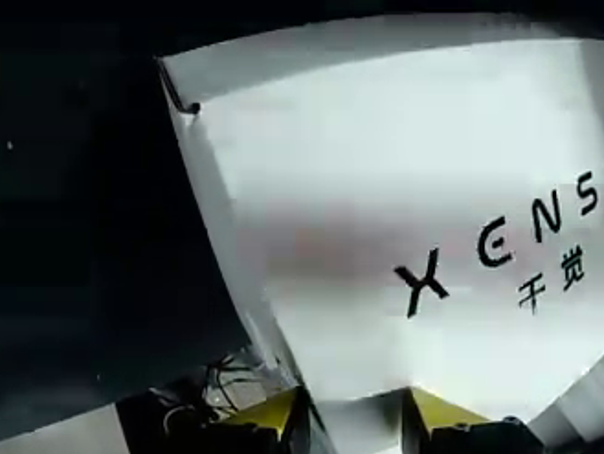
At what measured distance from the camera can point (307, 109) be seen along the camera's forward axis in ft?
0.267

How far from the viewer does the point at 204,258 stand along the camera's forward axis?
172 mm

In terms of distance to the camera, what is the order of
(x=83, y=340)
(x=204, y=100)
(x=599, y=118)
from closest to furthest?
1. (x=204, y=100)
2. (x=599, y=118)
3. (x=83, y=340)

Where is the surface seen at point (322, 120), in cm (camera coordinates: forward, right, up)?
(8.3, 0.4, 2.3)

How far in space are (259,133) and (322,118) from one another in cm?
1.4

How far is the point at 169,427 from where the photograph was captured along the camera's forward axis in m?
1.223

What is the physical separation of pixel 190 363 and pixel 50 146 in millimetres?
162

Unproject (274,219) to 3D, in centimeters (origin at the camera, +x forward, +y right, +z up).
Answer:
(8.2, -0.6, 0.2)

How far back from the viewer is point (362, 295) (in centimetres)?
9.1

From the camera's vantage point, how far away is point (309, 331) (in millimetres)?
88

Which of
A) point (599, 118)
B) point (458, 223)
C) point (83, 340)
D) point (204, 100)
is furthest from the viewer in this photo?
point (83, 340)

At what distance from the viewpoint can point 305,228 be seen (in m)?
0.085

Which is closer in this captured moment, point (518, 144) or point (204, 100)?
point (204, 100)

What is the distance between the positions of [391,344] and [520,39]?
0.337 feet

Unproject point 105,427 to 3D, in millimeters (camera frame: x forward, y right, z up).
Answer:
(1970, -1277, -1205)

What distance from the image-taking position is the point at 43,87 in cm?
9.1

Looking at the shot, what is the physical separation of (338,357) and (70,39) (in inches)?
4.51

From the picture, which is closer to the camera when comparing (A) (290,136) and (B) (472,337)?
(A) (290,136)

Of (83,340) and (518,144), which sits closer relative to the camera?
(518,144)

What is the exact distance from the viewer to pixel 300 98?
8.0 centimetres

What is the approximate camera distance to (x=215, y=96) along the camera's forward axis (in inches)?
2.95

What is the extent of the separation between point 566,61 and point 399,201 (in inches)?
3.59
